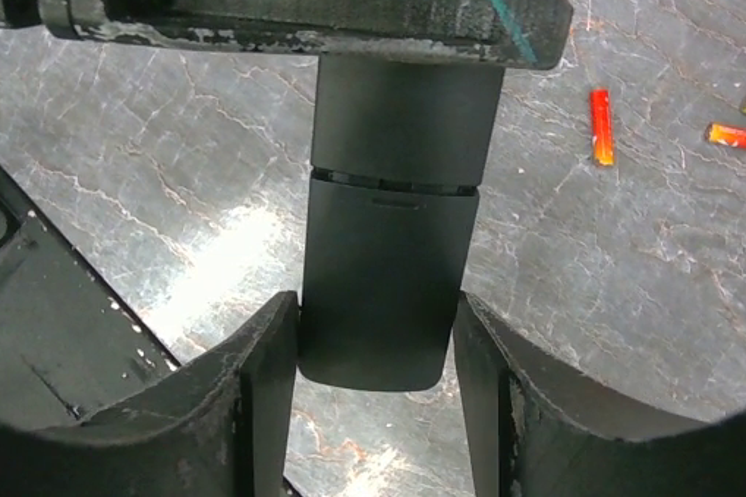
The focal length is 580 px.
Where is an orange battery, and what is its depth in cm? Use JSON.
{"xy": [601, 126], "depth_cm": 32.0}
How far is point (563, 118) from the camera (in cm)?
33.0
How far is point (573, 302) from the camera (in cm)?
32.3
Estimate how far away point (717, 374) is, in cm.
31.7
